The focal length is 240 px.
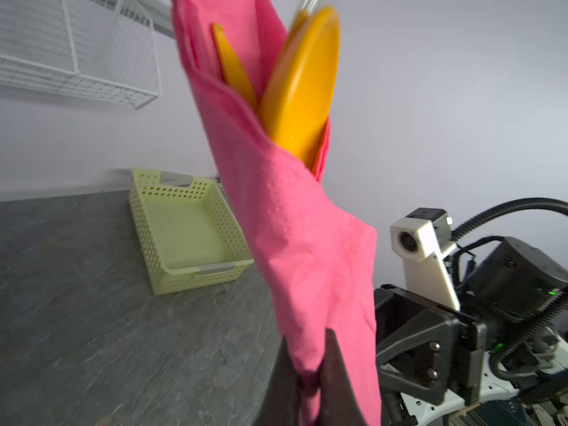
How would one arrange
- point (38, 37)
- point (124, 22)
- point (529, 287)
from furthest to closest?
point (124, 22)
point (38, 37)
point (529, 287)

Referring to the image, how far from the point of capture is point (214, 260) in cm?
62.9

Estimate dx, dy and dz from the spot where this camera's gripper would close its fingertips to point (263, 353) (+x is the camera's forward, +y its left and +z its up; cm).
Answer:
(42.8, 4.8, -23.2)

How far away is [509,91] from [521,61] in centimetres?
5.9

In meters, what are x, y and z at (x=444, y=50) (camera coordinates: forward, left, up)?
(0.546, -0.392, 0.369)

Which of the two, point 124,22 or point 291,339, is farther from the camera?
point 124,22

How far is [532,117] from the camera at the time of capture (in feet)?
1.591

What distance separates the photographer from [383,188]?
2.201 feet

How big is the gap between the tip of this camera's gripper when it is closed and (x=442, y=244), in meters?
0.175

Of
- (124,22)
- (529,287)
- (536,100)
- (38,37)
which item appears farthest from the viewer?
(536,100)

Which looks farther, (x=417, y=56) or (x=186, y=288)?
(x=417, y=56)

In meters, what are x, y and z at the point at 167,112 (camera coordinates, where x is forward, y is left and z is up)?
(0.626, 0.289, 0.236)

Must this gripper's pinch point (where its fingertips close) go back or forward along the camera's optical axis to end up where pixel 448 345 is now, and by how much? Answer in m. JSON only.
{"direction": "forward", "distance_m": 0.082}

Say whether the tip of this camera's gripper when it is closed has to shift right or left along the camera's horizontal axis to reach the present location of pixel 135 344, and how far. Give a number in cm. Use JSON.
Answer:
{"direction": "left", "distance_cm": 25.0}

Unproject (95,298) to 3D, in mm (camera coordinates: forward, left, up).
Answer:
(438, 318, -135)

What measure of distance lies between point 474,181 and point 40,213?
939 millimetres

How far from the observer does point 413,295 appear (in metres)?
0.228

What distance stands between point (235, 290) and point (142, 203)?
27.4cm

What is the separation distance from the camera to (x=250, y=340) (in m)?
0.528

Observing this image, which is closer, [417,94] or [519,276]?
[519,276]

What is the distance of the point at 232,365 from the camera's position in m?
0.474

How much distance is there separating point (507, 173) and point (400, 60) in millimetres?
370

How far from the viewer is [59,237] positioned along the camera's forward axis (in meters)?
0.479

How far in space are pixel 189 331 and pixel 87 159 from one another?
1.373 ft

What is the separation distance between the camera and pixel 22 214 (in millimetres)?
475

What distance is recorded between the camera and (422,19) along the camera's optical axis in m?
0.558

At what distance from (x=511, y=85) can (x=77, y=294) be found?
942 millimetres
